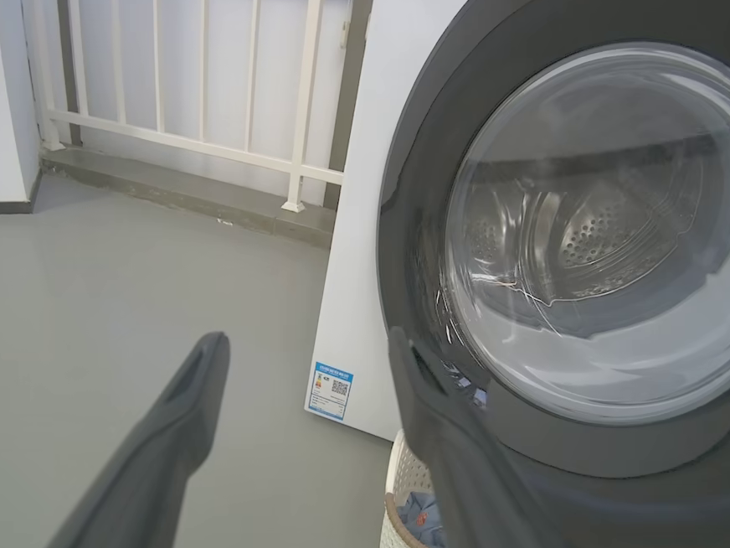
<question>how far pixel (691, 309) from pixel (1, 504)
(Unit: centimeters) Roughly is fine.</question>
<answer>About 88 centimeters, straight-line.</answer>
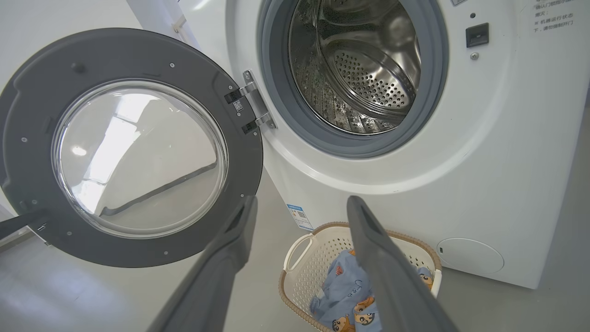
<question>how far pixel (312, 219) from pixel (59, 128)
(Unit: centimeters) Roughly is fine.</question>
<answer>About 57 centimeters, straight-line.</answer>
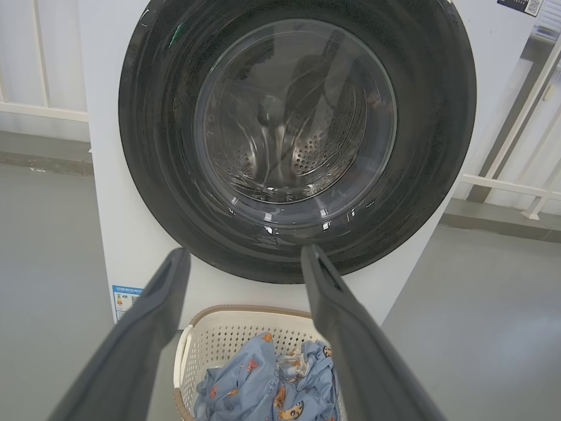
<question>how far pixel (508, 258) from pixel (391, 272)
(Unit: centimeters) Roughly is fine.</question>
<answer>About 95 centimeters, straight-line.</answer>
